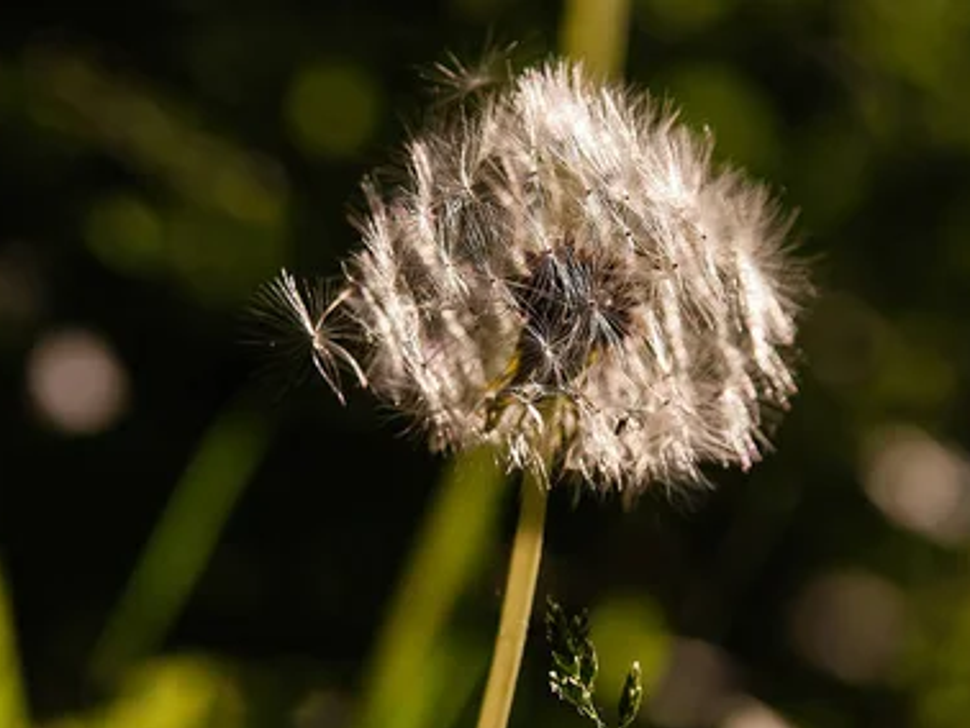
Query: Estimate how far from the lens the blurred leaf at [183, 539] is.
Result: 28.7 centimeters.
